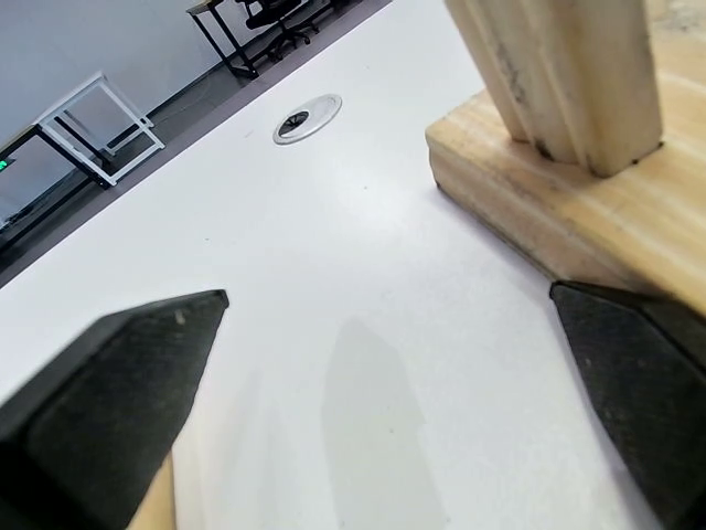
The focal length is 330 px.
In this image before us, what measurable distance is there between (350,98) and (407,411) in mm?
260

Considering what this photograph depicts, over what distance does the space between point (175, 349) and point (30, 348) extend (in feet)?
0.811

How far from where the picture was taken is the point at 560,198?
96mm

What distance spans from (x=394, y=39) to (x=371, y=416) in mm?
352

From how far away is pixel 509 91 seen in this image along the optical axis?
10.1 centimetres

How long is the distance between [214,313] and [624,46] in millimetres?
116

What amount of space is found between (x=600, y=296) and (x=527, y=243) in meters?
0.044

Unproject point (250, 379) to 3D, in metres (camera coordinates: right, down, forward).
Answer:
(-0.046, 0.041, 0.139)

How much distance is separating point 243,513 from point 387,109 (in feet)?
0.818

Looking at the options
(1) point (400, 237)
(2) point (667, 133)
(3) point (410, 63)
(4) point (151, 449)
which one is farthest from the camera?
(3) point (410, 63)

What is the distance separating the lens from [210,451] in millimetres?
125

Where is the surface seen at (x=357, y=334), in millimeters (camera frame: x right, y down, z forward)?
(-2, 21, 133)

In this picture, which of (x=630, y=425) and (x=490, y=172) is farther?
(x=490, y=172)

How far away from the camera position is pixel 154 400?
2.58 inches

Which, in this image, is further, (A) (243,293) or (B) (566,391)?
(A) (243,293)

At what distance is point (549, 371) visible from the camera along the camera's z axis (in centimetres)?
10.0

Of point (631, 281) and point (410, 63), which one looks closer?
point (631, 281)

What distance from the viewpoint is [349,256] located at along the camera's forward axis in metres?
0.163

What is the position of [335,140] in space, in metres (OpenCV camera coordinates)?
(-0.019, -0.103, 0.245)

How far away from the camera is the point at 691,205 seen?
0.263ft

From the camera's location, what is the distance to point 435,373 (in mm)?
112

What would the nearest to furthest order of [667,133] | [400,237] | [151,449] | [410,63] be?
1. [151,449]
2. [667,133]
3. [400,237]
4. [410,63]

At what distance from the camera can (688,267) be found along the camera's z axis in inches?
2.90
